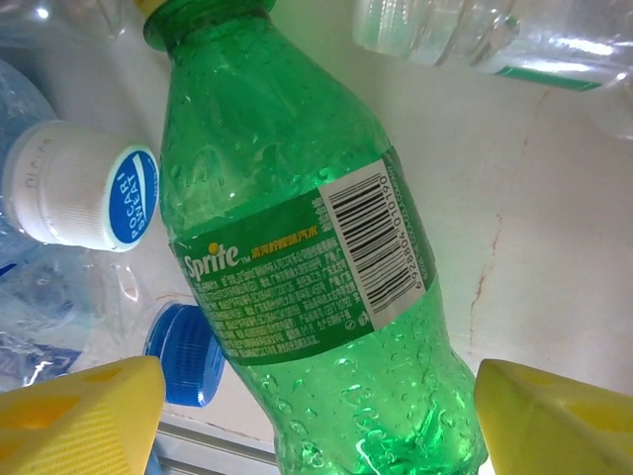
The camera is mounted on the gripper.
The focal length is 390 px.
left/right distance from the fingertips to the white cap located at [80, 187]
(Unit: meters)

0.05 m left

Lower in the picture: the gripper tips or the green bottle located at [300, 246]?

the gripper tips

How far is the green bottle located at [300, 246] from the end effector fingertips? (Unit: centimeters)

~4 cm

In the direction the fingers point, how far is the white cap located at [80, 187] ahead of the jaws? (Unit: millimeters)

~14 mm

